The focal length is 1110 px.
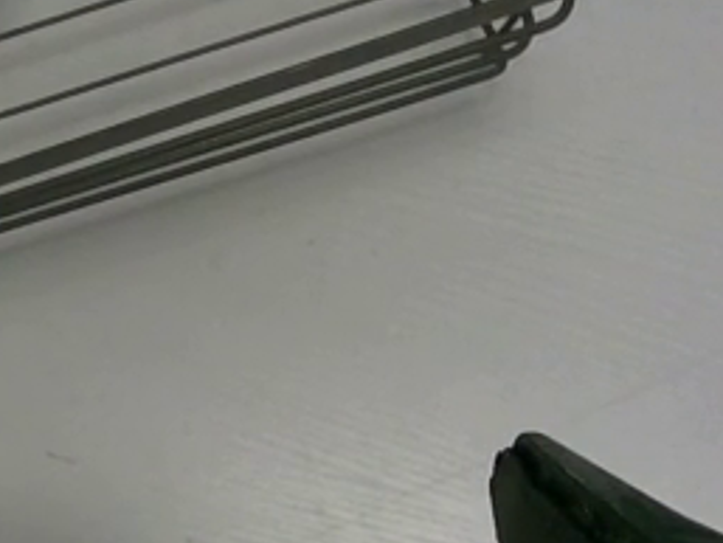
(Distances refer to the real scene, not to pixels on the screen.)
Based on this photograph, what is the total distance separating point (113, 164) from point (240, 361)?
81mm

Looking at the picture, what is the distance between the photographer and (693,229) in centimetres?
39.5

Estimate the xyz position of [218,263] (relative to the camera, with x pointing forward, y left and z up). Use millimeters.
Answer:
(381, 50, 3)

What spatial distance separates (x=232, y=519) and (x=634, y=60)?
8.51 inches

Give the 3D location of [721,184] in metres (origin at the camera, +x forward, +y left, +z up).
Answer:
(0.401, -0.123, 0.030)

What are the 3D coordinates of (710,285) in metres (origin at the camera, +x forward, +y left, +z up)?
(0.390, -0.116, -0.005)

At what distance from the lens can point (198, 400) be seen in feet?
1.204

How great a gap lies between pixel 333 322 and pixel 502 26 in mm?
126

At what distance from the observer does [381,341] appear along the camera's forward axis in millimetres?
377

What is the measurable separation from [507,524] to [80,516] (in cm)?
24.0

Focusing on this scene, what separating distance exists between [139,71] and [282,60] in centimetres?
5.2

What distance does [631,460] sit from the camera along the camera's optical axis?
1.219ft

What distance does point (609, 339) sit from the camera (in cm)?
38.3

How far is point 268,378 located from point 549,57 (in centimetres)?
15.5

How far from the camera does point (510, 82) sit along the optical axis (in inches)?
16.01

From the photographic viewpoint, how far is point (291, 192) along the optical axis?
39.0 cm

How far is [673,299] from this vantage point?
1.272 feet

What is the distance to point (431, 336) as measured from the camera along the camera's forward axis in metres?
0.379

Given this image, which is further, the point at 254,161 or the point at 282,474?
the point at 254,161
